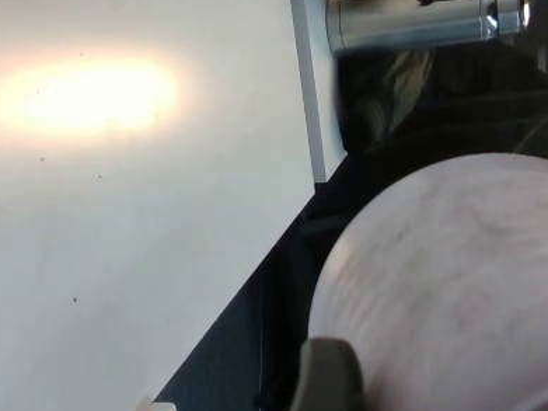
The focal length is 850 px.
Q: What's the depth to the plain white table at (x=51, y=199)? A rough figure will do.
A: 44 centimetres
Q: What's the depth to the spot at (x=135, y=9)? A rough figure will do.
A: 55 centimetres
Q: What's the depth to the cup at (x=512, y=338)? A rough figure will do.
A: 10 centimetres
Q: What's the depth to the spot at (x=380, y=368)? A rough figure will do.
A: 12 centimetres
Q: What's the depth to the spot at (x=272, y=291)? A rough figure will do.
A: 207 centimetres
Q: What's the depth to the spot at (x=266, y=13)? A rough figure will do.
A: 86 centimetres
